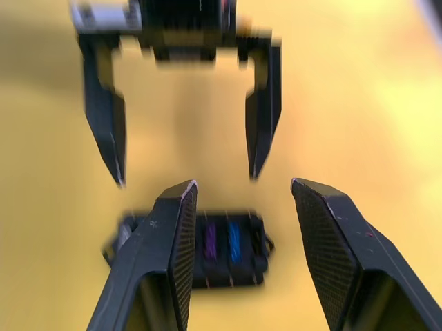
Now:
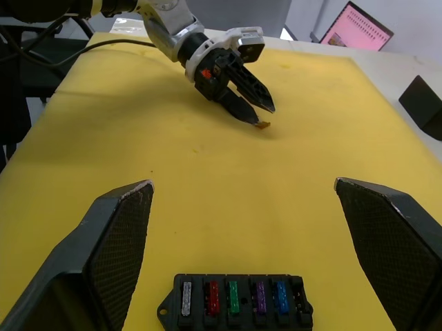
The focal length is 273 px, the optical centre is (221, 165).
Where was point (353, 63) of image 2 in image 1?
out of view
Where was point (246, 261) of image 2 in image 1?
[216, 196]
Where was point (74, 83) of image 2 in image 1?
out of view
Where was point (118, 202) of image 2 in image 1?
on the gripper
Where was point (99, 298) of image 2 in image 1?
on the gripper
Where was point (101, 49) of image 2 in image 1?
out of view
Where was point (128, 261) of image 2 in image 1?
on the gripper
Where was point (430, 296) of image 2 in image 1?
on the gripper
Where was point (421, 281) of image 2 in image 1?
on the gripper
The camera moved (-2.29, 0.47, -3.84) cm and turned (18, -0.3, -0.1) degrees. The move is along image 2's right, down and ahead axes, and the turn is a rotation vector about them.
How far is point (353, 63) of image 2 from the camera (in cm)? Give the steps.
Match in image 1: out of view, so can't triangulate
Depth ≈ 58.8 cm
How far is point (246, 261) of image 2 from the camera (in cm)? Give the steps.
Match in image 1: (216, 196)
Lens distortion: small
Corrected for the turn = (216, 196) rotated by (-18, 0.3, 0.1) degrees = (217, 289)
Parallax in x = 217 − 246 = -29 px
Pixels from centre = 217 − 221 = -4 px
Depth = (focal length × move right − pixels from centre × move ahead) ÷ parallax = (273 × (-2.29) − (-4) × (-3.84)) ÷ (-29) = (-625.17 − 15.36) ÷ (-29) = -640.53 ÷ (-29) = 22.1 cm
